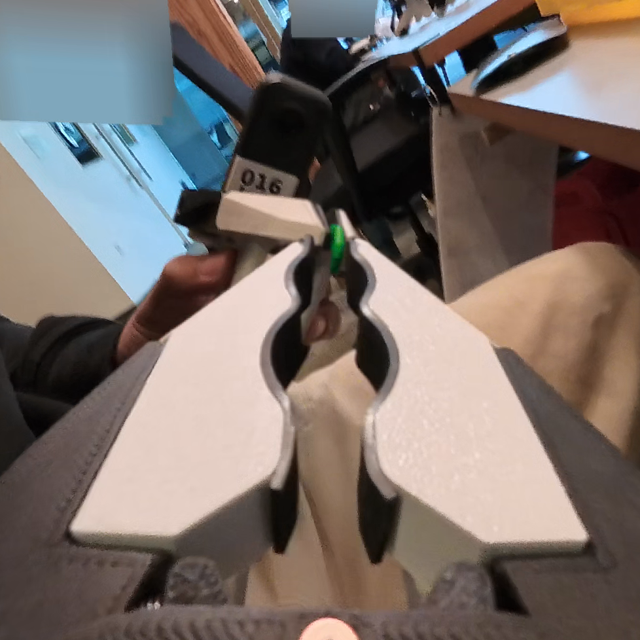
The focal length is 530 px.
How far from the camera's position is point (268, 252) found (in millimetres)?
201

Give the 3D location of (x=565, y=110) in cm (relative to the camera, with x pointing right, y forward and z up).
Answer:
(18.9, 39.0, 16.2)

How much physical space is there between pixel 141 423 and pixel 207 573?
0.027m

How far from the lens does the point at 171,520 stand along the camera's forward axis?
0.068m

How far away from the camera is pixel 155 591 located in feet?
0.208

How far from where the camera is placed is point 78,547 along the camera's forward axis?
0.066 metres

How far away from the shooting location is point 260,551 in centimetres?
7.8

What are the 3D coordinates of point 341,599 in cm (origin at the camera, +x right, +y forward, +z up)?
(1.2, 28.2, -14.3)

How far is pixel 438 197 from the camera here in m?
0.856

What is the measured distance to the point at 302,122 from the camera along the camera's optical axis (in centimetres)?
29.2

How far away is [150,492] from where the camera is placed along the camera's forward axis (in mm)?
71

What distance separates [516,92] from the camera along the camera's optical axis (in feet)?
1.669

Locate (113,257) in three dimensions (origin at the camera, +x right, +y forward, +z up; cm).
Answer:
(-166.9, 429.6, 53.5)
